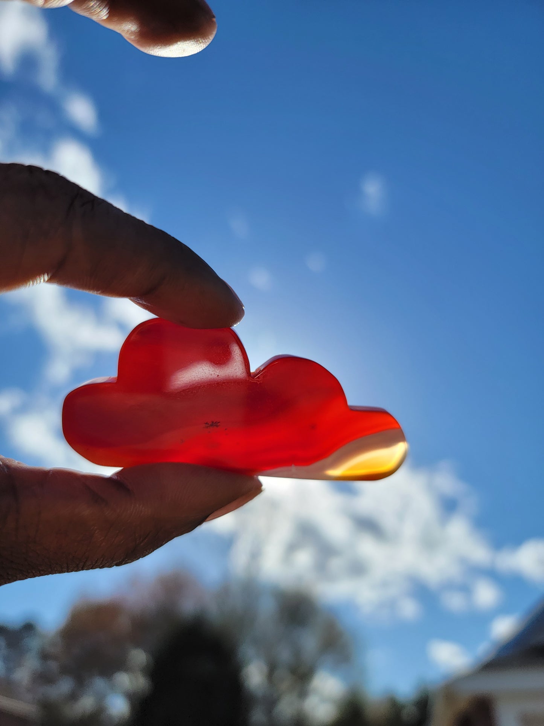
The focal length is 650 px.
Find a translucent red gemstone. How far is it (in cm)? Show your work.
Position in the image: (227, 411)
Endpoints: (74, 390), (405, 440)
Size in pixels = sqrt((405 - 74)^2 + (440 - 390)^2) = 335 px
Actual size ≈ 5.8 cm
Distance from the camera = focal length * actual size / size in pixels = 650 * 5.8 / 335 = 11.3 cm
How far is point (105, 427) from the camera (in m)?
0.113
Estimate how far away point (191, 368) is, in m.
0.112
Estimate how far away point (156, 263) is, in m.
0.087
